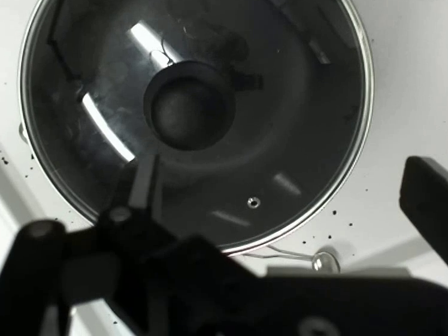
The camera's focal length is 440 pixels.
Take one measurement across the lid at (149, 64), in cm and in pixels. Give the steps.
True size ≈ 24.7 cm
Edges: (27, 36), (368, 116)
Size in pixels = √((368 − 27)² + (116 − 36)²) = 350 px
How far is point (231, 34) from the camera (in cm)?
40.4
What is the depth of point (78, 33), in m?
0.382
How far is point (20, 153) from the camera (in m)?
0.450
